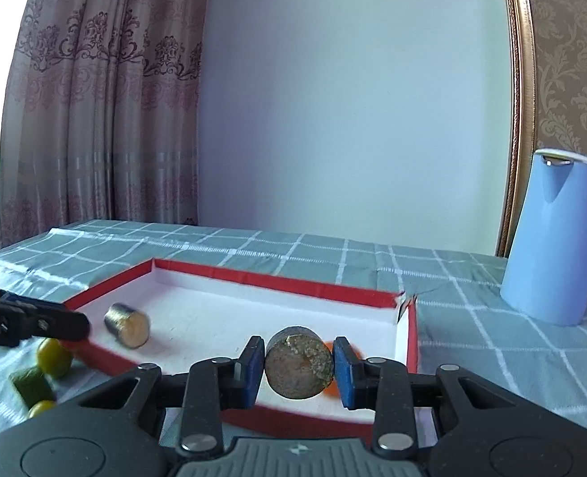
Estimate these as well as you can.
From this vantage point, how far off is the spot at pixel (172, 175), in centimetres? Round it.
134 cm
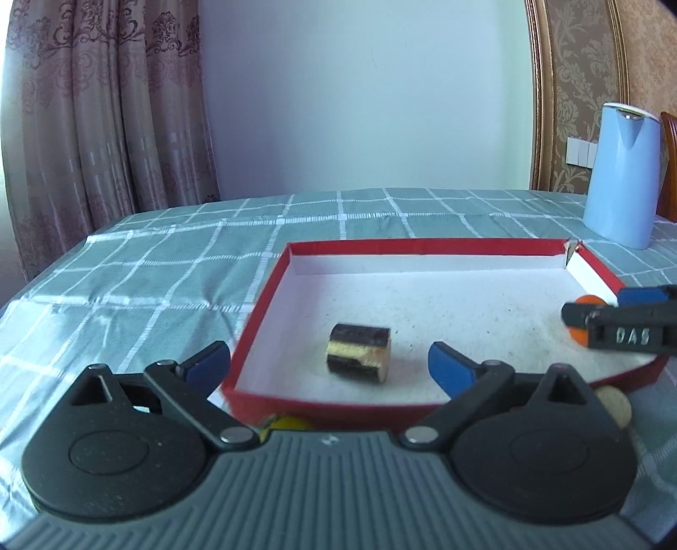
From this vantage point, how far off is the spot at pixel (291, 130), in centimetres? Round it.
108 cm
